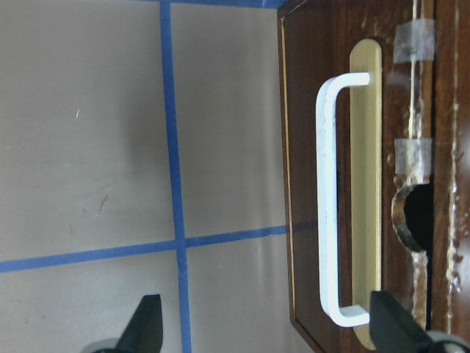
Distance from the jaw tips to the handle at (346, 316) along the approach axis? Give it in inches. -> 2.7 in
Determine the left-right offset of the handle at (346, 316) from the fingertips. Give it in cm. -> 6.2 cm right
